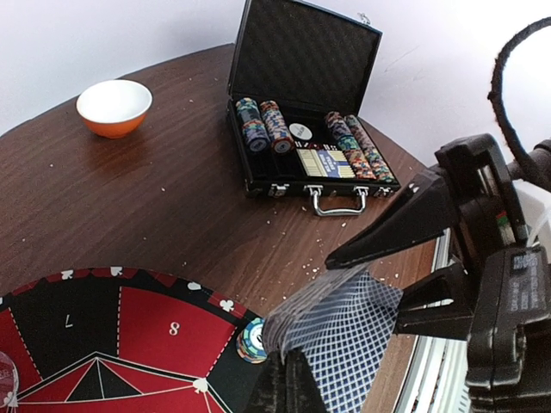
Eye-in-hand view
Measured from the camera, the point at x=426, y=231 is 114 millimetres away.
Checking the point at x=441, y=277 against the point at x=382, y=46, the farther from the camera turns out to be the point at x=382, y=46.
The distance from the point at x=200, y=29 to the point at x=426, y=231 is 714 millimetres.
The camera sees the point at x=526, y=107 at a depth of 495 millimetres.
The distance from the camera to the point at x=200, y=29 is 590 millimetres.
